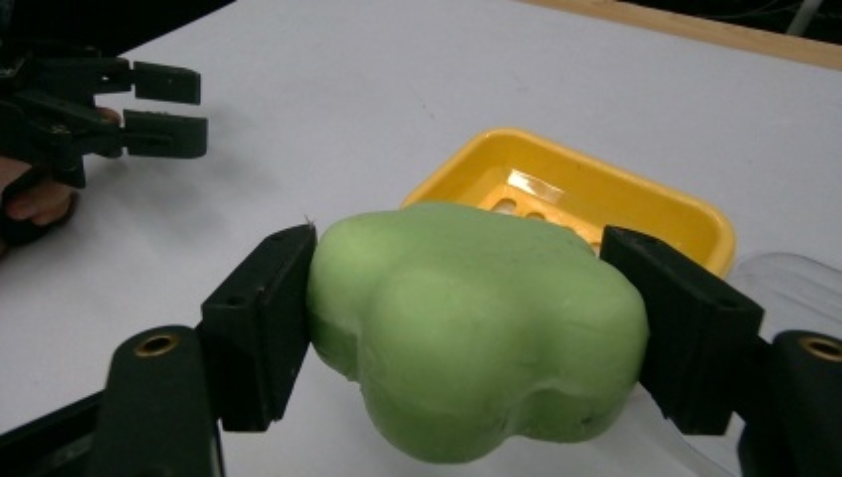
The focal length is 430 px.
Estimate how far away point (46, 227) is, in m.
0.272
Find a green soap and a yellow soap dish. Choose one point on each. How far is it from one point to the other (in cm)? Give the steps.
Green soap: pixel (481, 322), depth ≈ 6.4 cm
Yellow soap dish: pixel (513, 173), depth ≈ 23.7 cm
Offset in the image plane ≈ 6.4 cm
Depth offset = 23.7 - 6.4 = 17.3 cm
Distance = sqrt(offset in the image plane^2 + depth offset^2) = sqrt(6.4^2 + 17.3^2) = 18.4 cm
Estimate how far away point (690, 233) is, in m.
0.189
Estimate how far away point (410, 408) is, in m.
0.064
